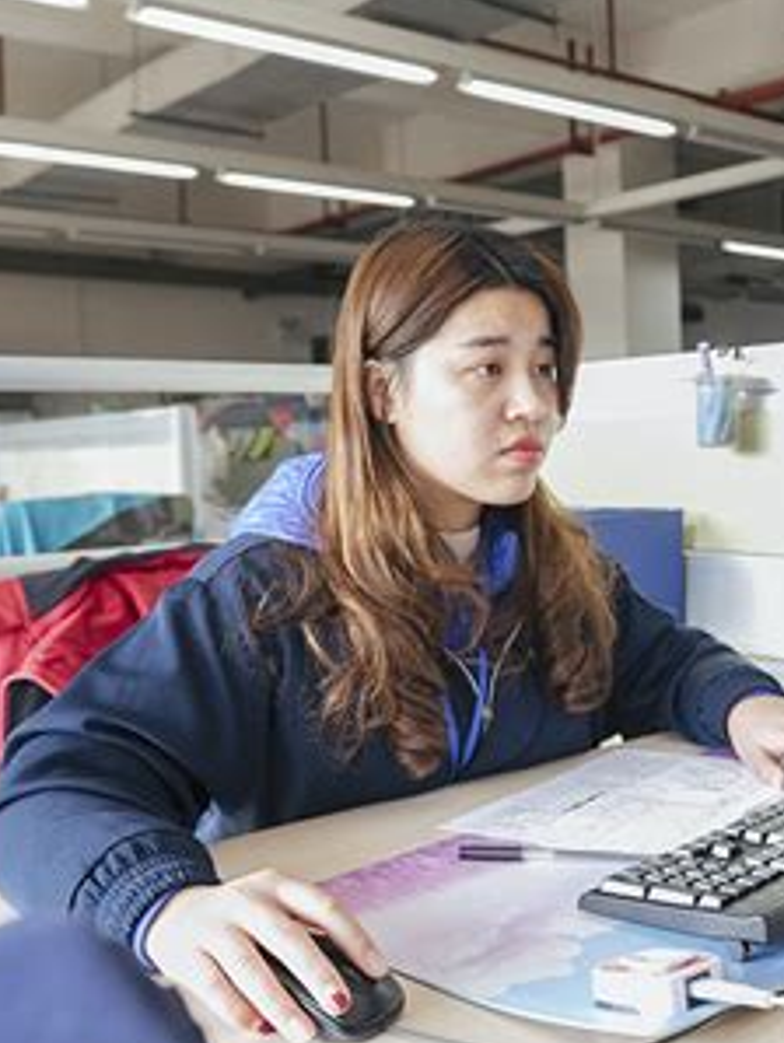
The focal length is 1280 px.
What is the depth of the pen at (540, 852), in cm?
93.1
